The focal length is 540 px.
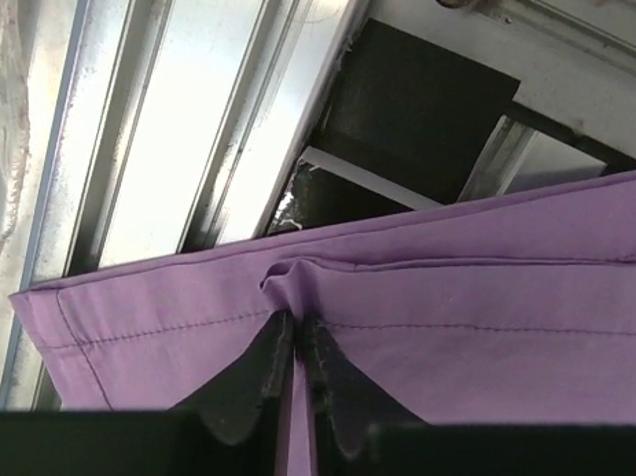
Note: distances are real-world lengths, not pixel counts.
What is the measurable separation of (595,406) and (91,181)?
0.154 metres

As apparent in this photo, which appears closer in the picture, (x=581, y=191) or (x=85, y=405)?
(x=581, y=191)

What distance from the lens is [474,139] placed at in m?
0.145

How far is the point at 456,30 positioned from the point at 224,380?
0.380 feet

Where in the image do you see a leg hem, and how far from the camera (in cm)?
(441, 301), 14.4 cm

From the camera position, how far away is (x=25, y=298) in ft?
0.514

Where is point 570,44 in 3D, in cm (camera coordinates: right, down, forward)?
(7.1, -5.4, 15.4)

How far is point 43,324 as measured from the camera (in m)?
0.159

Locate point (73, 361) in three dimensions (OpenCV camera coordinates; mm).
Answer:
(-76, 39, 163)

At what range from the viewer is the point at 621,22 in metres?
0.151

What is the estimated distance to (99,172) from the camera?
14.3 cm

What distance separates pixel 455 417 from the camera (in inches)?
6.05

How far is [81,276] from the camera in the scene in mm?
154

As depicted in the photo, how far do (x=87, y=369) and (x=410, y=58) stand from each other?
0.132m

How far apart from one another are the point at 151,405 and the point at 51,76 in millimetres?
98

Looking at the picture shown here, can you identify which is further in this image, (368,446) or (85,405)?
(85,405)

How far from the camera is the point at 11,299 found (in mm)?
158
